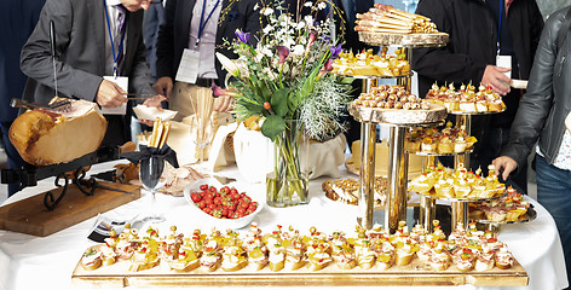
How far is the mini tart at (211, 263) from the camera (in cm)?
302.7
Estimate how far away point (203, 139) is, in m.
3.720
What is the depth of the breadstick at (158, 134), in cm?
353.5
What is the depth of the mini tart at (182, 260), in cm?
302.2
